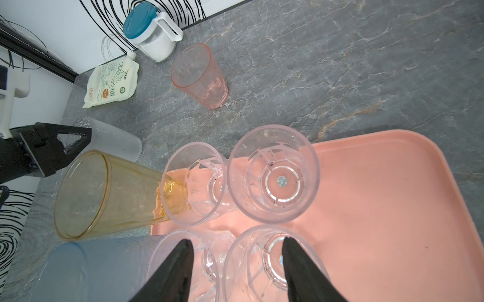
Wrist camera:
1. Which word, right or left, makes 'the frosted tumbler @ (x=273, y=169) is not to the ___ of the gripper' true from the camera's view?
left
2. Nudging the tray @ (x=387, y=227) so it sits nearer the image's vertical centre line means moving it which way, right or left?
left
